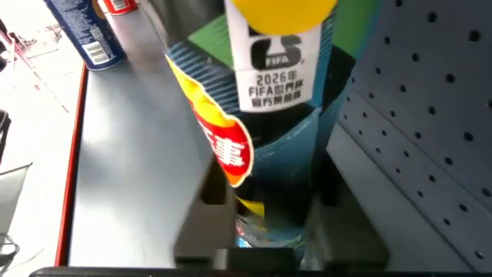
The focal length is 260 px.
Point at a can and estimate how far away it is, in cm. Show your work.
Position in the image: (79, 15)
Opposite edges: (69, 39), (104, 16)
Size in pixels = √((104 - 69)² + (39 - 16)²) = 42 px
True size ≈ 6.3 cm
Depth = focal length × true size / size in pixels = 260 × 6.3 / 42 = 39.0 cm
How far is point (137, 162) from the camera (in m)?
0.29
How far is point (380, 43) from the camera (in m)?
0.19
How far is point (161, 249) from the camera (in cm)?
22.1
